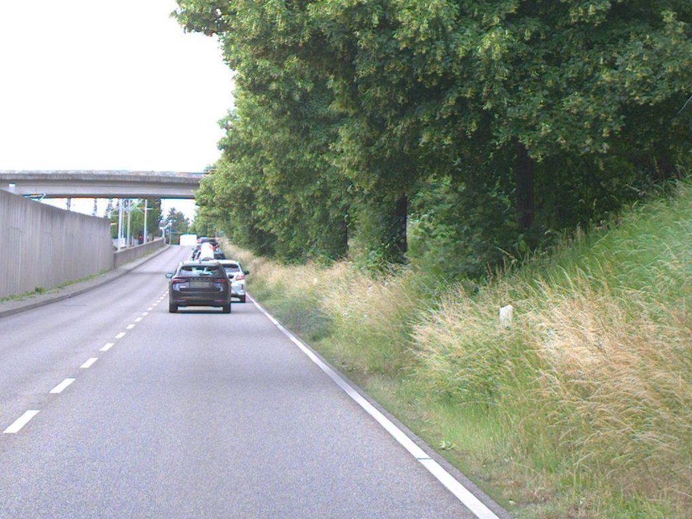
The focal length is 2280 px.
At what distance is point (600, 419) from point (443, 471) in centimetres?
136

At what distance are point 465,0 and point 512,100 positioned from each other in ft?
4.32

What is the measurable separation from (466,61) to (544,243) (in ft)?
8.80

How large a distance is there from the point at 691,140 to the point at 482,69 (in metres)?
5.55

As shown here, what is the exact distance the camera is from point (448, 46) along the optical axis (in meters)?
26.4

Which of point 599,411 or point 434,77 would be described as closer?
point 599,411

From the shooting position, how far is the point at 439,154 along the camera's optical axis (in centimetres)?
3094

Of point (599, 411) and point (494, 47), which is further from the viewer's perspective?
point (494, 47)

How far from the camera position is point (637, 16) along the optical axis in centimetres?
2702

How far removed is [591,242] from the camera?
26448 millimetres

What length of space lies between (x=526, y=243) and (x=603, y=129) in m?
2.45

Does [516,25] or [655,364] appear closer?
[655,364]

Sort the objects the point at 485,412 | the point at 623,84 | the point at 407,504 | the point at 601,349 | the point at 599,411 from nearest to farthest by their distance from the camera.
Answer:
1. the point at 407,504
2. the point at 599,411
3. the point at 601,349
4. the point at 485,412
5. the point at 623,84

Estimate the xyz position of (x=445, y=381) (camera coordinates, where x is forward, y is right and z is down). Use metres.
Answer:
(24.70, 1.08, 1.32)

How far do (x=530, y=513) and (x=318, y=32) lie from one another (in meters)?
14.6

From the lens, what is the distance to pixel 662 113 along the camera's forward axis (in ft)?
88.3

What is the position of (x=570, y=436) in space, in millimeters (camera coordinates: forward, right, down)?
(16905, 1652, 1296)

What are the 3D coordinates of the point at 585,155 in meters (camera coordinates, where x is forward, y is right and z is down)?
(30.53, 3.18, -1.38)

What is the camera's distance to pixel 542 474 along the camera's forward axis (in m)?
15.8

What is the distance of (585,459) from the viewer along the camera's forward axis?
1653 centimetres

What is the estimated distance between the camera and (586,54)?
2707cm

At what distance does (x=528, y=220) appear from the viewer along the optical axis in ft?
93.4

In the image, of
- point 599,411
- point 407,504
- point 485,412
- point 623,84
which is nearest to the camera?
point 407,504
